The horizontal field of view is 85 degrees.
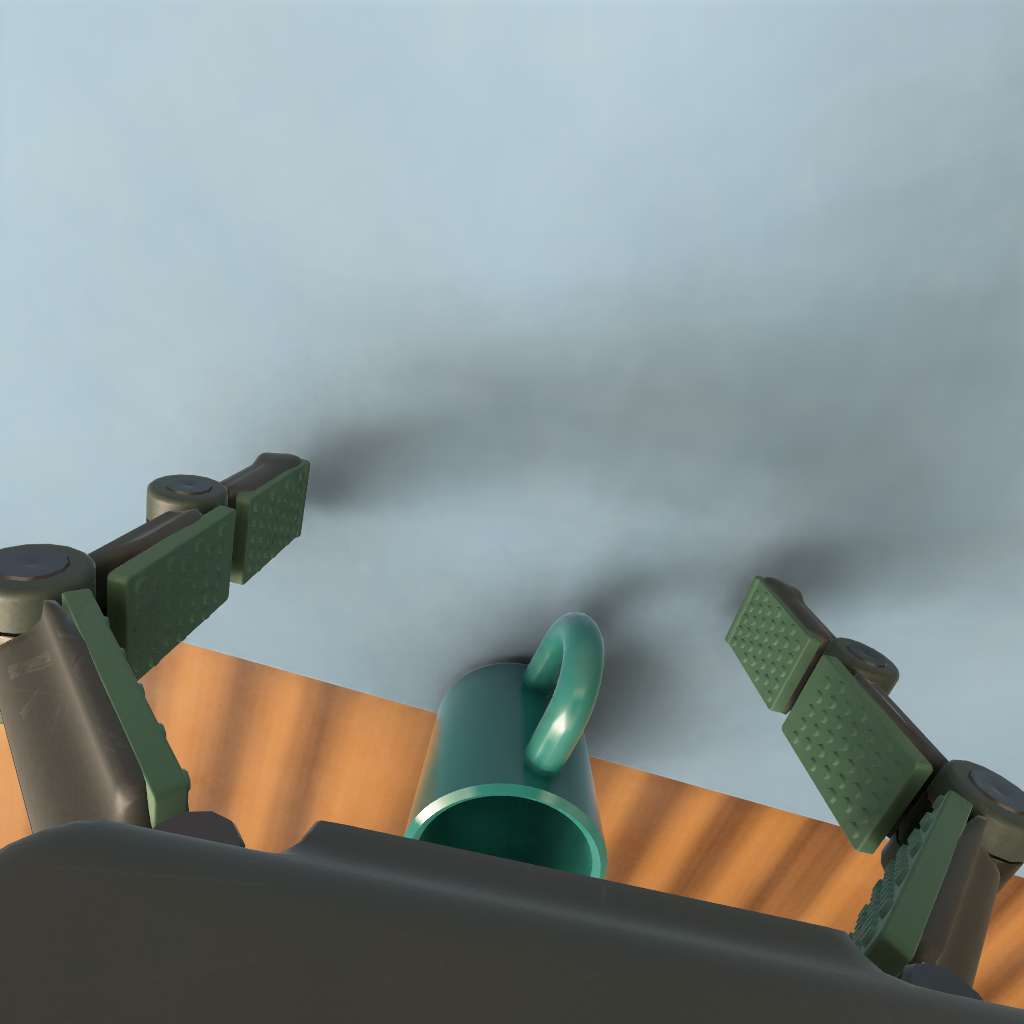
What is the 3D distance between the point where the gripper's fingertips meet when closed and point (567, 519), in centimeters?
1.9

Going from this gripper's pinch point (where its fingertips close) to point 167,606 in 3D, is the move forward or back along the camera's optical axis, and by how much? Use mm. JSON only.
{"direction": "back", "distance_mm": 65}

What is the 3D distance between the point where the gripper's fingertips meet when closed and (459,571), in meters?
0.028

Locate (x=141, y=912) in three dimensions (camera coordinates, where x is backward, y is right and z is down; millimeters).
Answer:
(-35, -23, 25)

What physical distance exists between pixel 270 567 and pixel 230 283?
8.8 cm

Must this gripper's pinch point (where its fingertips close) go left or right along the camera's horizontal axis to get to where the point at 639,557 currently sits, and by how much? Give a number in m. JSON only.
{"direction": "right", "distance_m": 0.037}

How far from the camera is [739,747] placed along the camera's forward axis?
8.16 inches

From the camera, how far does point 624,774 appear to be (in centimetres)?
22.8

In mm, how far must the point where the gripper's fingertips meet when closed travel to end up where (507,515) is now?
15

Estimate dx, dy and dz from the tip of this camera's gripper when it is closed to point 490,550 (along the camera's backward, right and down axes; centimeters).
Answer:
(-1.2, -1.2, 0.0)

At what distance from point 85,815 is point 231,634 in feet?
0.471

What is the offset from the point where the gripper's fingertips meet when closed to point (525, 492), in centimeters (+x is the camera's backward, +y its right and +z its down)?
(-0.5, 0.0, -1.9)

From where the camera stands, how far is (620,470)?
172 mm

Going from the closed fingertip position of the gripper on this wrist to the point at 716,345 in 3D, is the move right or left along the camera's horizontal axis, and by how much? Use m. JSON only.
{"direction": "right", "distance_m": 0.054}

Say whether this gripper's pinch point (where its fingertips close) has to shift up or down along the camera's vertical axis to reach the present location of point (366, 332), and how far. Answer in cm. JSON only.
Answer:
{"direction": "up", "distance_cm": 6.4}

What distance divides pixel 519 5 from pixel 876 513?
171 mm

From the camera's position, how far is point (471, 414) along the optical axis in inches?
6.58

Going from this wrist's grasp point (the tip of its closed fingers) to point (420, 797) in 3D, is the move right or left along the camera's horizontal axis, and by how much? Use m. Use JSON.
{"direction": "left", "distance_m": 0.029}

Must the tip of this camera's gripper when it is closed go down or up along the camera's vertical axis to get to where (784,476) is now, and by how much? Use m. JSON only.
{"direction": "up", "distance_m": 0.024}

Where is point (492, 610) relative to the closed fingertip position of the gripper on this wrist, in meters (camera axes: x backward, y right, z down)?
(-0.020, -0.011, 0.021)
